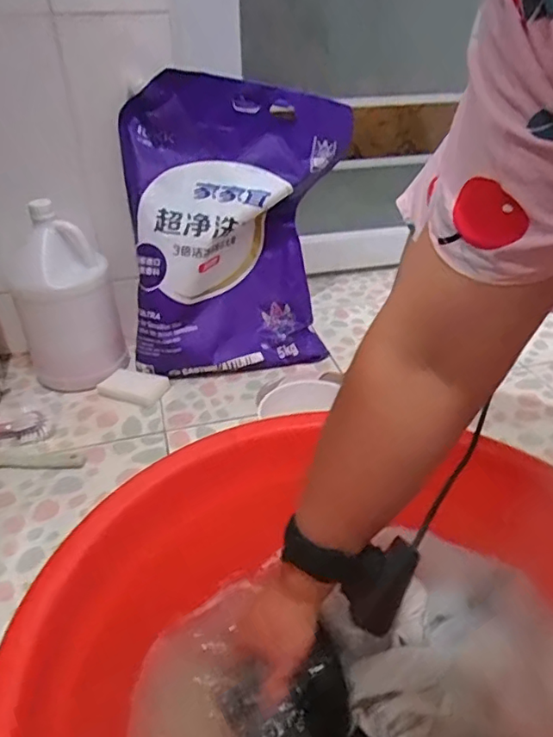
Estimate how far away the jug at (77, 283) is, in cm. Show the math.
Opposite edges: (39, 199), (82, 391)
Physical span ≈ 32.8 cm
Span in the image = √((82 − 39)² + (391 − 199)²) = 197 px
Focal length ≈ 550 px
Distance = focal length × physical span ÷ span in the image = 550 × 32.8 ÷ 197 = 91.6 cm
